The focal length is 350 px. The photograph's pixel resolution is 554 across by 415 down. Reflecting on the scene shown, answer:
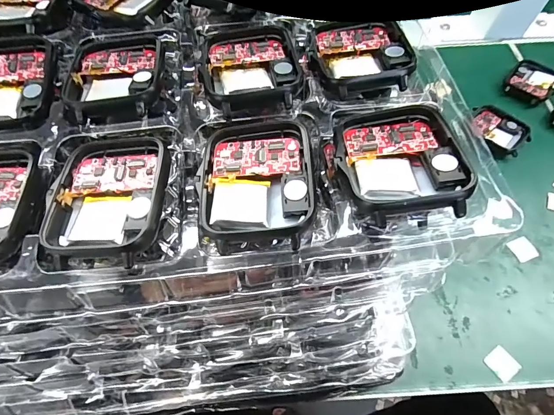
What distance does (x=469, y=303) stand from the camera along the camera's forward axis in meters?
0.235

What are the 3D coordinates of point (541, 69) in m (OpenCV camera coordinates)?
(0.235, -0.124, 0.328)

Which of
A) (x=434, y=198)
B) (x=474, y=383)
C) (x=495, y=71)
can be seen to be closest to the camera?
(x=434, y=198)

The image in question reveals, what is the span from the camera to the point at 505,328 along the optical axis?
228 mm

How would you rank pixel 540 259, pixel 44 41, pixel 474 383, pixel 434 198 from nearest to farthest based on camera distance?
pixel 434 198 < pixel 44 41 < pixel 474 383 < pixel 540 259

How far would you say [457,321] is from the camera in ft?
0.753

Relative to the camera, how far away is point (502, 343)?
0.224 m

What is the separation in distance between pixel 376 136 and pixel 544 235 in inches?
8.17

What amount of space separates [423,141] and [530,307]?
180 millimetres

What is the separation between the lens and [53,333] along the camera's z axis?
0.390ft

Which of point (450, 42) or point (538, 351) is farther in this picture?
point (450, 42)

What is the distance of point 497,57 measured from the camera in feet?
1.137

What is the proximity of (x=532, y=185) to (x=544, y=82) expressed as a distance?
0.109m

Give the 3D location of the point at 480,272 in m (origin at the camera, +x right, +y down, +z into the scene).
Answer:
(0.136, 0.044, 0.244)

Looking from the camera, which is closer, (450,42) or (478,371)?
(478,371)

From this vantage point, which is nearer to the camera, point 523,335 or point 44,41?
point 44,41

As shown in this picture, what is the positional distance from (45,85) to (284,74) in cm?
9.7

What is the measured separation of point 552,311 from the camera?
234 mm

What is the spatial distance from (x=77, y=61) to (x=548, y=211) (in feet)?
1.040

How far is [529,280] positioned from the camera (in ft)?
0.799

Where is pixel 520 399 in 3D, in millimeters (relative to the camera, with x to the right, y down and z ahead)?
(579, 461, 876)

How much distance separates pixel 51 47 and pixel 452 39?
362mm

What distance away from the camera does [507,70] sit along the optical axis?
332 millimetres
